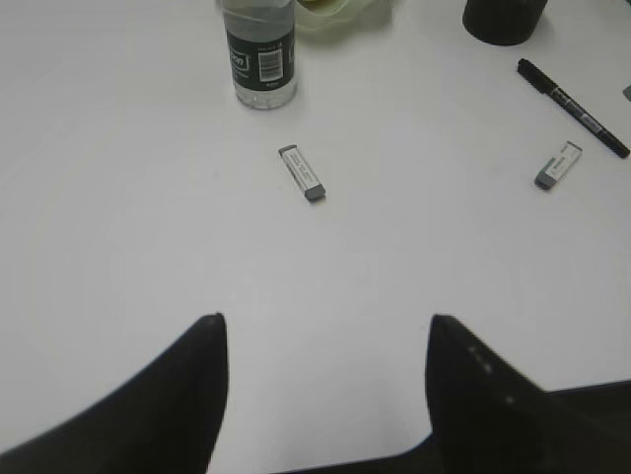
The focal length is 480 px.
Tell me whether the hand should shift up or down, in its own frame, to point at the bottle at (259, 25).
up
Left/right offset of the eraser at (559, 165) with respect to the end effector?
20.5 cm right
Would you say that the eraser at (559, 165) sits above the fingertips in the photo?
yes
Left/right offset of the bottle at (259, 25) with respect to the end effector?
4.8 cm left
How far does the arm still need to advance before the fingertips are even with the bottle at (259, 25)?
31.2 cm
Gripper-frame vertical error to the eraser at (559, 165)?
3.5 cm down
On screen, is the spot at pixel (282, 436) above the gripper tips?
no
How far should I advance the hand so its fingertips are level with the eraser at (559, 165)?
30.9 cm
